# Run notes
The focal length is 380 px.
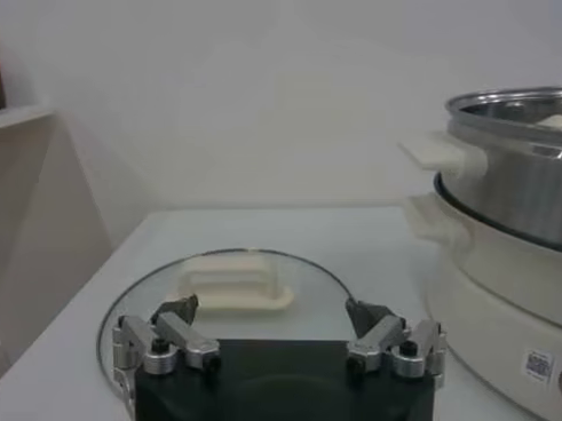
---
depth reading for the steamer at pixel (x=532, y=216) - 250 mm.
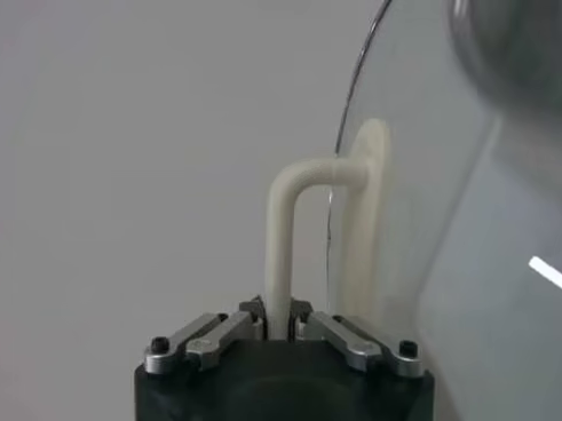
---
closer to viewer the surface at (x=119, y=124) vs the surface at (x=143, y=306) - The surface at (x=119, y=124).
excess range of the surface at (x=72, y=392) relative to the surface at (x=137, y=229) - 145 mm.
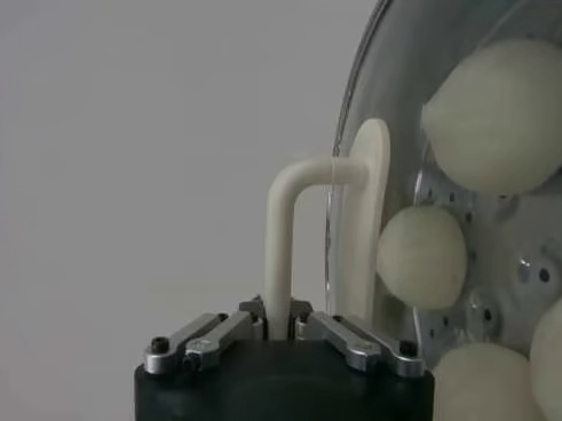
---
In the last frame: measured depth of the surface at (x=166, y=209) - 517 mm.
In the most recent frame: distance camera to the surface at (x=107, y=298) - 524 mm.
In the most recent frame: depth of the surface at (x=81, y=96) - 488 mm.
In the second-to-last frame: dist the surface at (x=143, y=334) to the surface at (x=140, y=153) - 343 mm.
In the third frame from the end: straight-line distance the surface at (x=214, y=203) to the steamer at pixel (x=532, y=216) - 548 mm.
